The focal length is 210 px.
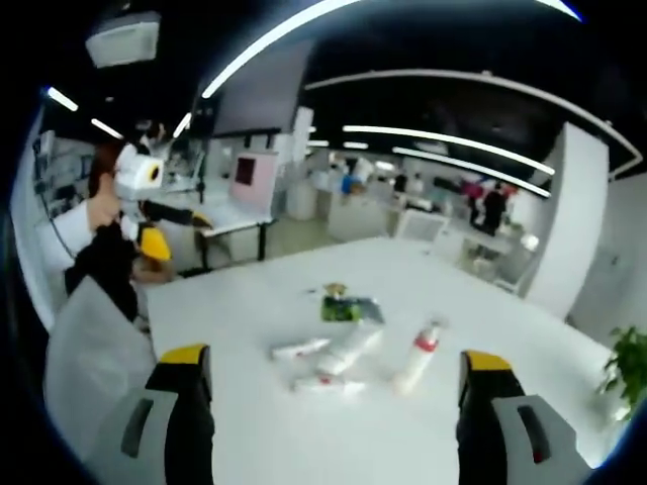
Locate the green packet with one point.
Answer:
(349, 308)

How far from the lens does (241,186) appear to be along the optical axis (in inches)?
32.01

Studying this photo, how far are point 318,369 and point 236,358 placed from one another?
0.156 m

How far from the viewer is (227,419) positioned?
21.5 centimetres

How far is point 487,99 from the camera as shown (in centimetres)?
194.5

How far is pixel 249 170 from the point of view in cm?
76.7

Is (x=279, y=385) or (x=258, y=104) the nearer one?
(x=279, y=385)

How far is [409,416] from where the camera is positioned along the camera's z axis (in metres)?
0.268

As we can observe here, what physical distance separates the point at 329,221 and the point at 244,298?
2.813m

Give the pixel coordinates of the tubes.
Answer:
[334, 354]

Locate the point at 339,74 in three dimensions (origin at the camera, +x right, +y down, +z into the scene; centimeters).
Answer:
(5.1, -276.9, 248.3)

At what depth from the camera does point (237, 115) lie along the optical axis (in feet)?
2.064

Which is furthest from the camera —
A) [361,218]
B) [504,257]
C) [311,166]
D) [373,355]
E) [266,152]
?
[311,166]

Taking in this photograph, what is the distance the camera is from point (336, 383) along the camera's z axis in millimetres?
302

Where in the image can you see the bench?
[253, 445]

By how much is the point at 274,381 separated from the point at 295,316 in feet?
0.628

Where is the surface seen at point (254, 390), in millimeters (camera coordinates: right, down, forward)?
(-134, 227, 281)

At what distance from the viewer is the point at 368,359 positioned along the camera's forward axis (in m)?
0.395

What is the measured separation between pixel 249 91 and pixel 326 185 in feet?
9.360

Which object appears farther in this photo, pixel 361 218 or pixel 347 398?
pixel 361 218
